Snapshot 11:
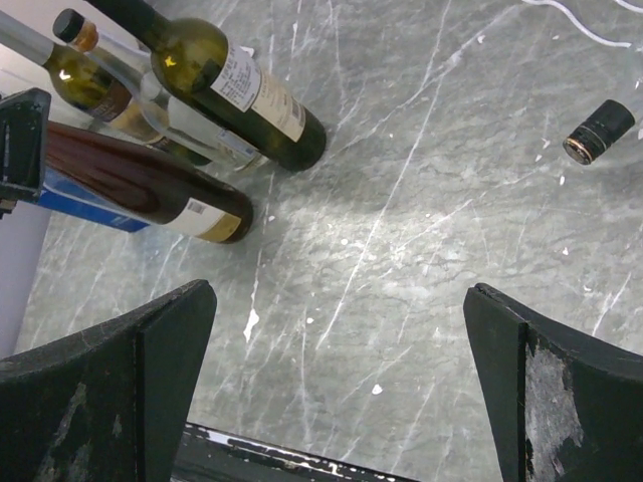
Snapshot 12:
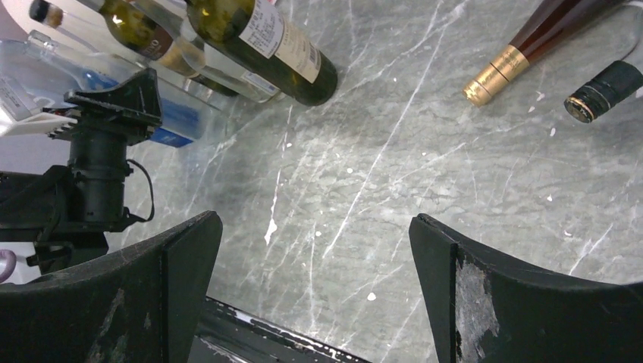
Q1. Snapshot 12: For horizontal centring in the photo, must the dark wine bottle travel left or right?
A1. Left.

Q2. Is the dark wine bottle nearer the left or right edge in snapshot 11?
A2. Left.

